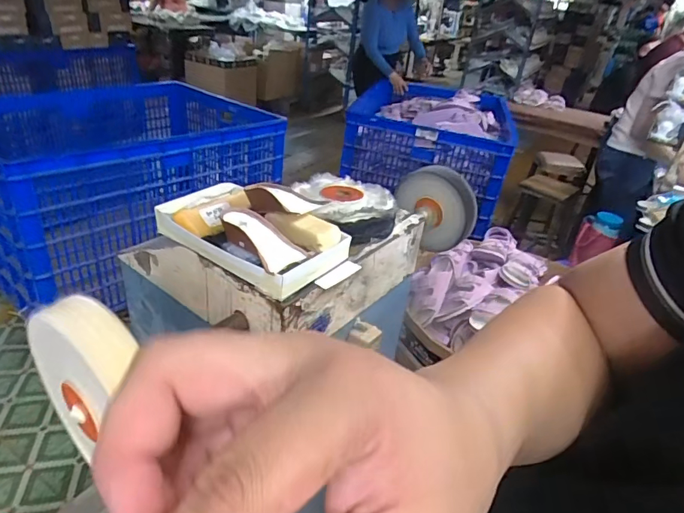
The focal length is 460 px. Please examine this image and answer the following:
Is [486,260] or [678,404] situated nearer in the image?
[678,404]

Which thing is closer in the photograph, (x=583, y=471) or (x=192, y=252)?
(x=583, y=471)

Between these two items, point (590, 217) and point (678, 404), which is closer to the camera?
point (678, 404)

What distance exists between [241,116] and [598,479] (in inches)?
99.90

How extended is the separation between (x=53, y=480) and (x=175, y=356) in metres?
1.697

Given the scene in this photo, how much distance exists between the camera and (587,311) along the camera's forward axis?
1.156 ft

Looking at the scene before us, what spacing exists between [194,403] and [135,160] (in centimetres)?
173.3

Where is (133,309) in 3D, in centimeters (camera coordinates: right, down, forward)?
(-50.4, 12.8, 111.5)

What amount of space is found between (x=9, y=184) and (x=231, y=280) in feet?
3.456

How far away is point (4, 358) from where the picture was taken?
5.988 feet

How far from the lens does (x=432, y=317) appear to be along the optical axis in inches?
55.30

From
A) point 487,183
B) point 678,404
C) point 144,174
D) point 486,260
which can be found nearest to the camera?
point 678,404

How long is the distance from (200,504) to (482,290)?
4.481 ft

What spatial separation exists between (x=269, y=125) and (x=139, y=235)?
778 millimetres

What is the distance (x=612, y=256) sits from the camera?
1.165 feet

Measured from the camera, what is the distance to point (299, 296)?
757 millimetres

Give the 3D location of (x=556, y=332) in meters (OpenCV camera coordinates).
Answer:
(0.157, 0.056, 0.339)

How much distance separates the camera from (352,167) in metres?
2.754

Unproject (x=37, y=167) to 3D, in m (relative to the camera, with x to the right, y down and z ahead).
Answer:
(-0.964, -0.281, 1.461)

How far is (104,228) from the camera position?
169.9 centimetres

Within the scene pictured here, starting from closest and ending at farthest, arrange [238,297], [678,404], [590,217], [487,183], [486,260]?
1. [678,404]
2. [238,297]
3. [486,260]
4. [590,217]
5. [487,183]

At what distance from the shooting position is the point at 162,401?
143mm

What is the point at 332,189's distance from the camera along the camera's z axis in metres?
0.995
